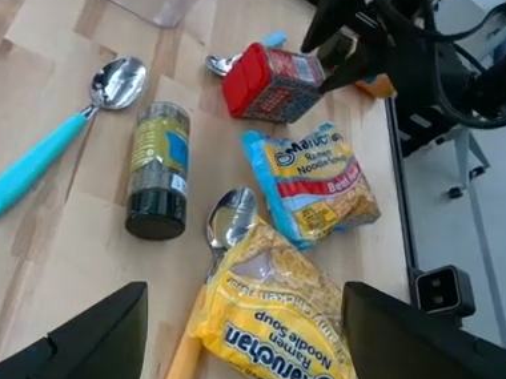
The fingertips will meet the snack packet seen at (266,319) after a gripper-frame move of 3.1 cm to the right, 11.8 cm down and 17.5 cm forward.
The fingertips will meet the red-lidded container seen at (276,77) after a gripper-frame move of 5.0 cm to the right, 4.6 cm up and 32.2 cm forward.
